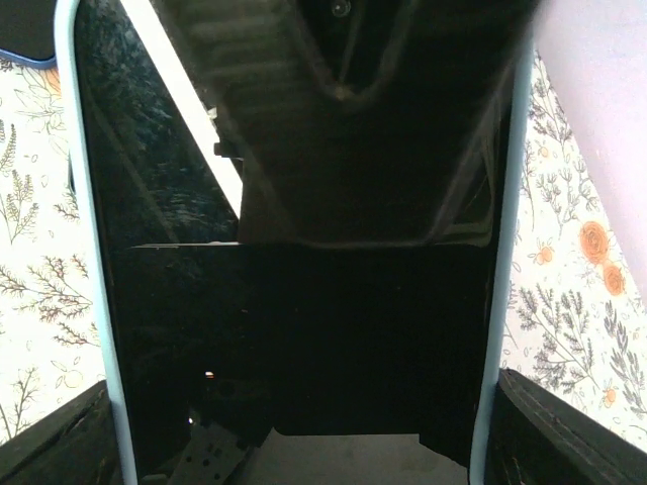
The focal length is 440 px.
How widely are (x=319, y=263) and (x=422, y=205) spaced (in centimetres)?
1.9

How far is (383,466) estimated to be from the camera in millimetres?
82

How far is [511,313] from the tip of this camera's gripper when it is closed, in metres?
0.303

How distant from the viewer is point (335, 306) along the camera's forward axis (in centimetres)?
7.5

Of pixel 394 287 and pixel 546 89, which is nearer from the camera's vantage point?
pixel 394 287

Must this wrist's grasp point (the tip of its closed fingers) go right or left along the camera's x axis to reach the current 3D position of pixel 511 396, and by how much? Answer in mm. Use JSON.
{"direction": "right", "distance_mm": 38}

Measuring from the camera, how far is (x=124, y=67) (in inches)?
2.52

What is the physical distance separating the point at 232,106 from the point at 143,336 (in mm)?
42

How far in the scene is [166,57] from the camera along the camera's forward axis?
64 mm

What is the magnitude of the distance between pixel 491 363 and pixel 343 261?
34mm

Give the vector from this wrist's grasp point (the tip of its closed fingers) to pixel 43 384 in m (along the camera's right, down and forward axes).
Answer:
(-0.139, 0.038, 0.116)

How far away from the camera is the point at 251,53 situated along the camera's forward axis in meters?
0.065

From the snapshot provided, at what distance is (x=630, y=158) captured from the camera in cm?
40.1

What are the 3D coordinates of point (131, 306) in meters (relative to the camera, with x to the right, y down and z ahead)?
(-0.033, 0.011, 0.073)

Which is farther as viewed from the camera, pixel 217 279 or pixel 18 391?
pixel 18 391

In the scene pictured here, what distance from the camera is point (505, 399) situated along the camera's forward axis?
8.2 cm

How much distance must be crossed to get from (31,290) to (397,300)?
0.215 metres

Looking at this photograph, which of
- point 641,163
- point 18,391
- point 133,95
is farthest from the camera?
point 641,163

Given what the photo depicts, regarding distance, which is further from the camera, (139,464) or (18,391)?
(18,391)

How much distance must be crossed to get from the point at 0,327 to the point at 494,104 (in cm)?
24.1

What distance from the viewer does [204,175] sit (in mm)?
69

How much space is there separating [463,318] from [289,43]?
0.054m

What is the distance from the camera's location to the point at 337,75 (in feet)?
0.219

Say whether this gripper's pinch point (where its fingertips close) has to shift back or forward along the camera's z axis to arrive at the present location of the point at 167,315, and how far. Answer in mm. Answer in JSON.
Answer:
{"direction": "back", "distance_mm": 21}

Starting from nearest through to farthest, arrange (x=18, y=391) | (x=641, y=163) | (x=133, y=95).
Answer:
(x=133, y=95), (x=18, y=391), (x=641, y=163)

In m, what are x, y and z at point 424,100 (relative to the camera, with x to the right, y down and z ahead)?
(0.016, -0.022, 0.069)

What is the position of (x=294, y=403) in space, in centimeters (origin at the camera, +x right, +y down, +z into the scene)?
(-0.5, 2.9, 7.8)
